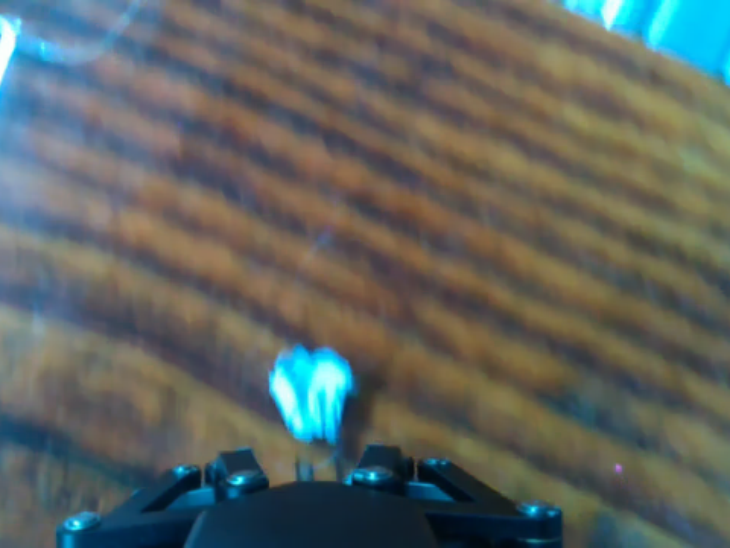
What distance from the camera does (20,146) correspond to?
314mm

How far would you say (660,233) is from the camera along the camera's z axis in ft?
1.087

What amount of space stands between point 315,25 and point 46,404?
22.0 cm

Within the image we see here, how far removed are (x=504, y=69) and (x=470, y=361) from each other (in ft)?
0.457

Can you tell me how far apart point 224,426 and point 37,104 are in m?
0.176

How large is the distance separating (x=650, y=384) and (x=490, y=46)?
0.176m

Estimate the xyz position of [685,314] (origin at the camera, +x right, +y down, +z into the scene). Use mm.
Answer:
(148, 19, 331)

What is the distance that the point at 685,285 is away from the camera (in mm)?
331

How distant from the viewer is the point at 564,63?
1.094 feet

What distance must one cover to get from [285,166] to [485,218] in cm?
9.8

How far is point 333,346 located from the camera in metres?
0.323

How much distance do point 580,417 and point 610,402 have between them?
0.016 m

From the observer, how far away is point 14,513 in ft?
1.034

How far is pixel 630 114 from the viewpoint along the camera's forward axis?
334 millimetres

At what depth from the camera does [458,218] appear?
12.84 inches

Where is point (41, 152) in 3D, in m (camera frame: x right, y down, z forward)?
(-0.152, -0.057, 0.315)

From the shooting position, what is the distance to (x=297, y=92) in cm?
32.4

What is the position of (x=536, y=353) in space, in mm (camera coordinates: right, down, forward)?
(80, 37, 328)
